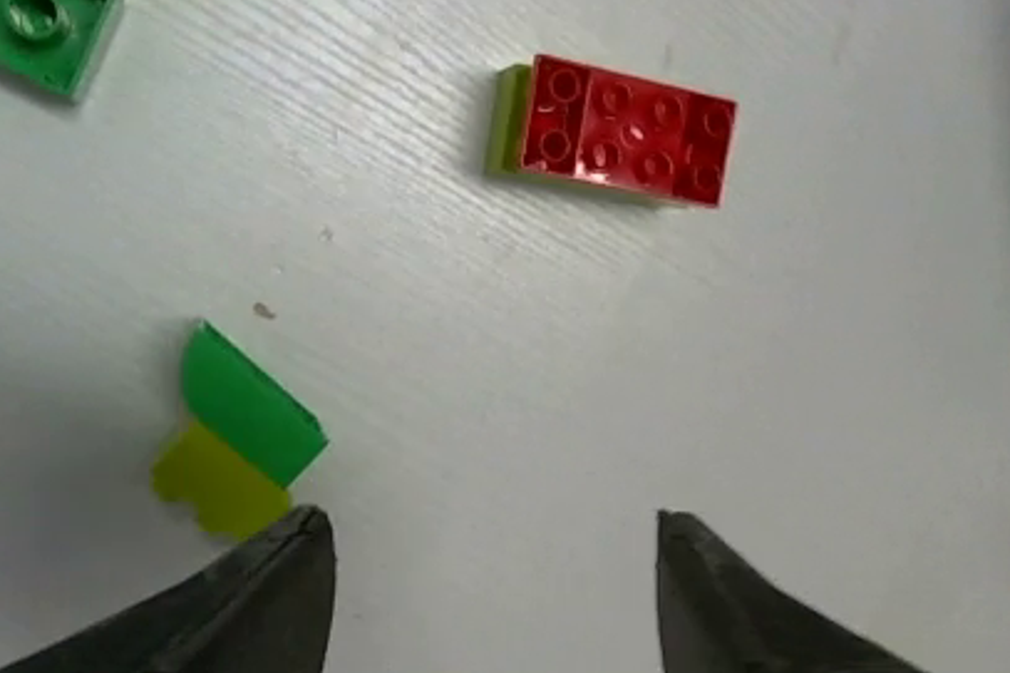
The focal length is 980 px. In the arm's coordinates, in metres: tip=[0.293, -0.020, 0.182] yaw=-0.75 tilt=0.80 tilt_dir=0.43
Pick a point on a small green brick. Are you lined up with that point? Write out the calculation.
Small green brick: at (35, 13)
Going straight down, the gripper lands at: (317, 394)
Gap right in the image ~ -0.071 m
Gap up in the image ~ 0.105 m
Image right, in the arm's axes = (cos(yaw), sin(yaw)) = (cos(-0.75), sin(-0.75)) = (0.732, -0.682)
Image up, in the arm's axes = (-sin(yaw), cos(yaw)) = (0.682, 0.732)
Move = gap right * image right + gap up * image up = -0.071 * (0.732, -0.682) + 0.105 * (0.682, 0.732) = (0.020, 0.125) m
Target = tip + move = (0.293, -0.020) + (0.020, 0.125) = (0.313, 0.105) m
Length of the move = sqrt(0.020**2 + 0.125**2) = 0.127 m
Lined up (within 0.02 m)? 0.127 >= 0.02, so no
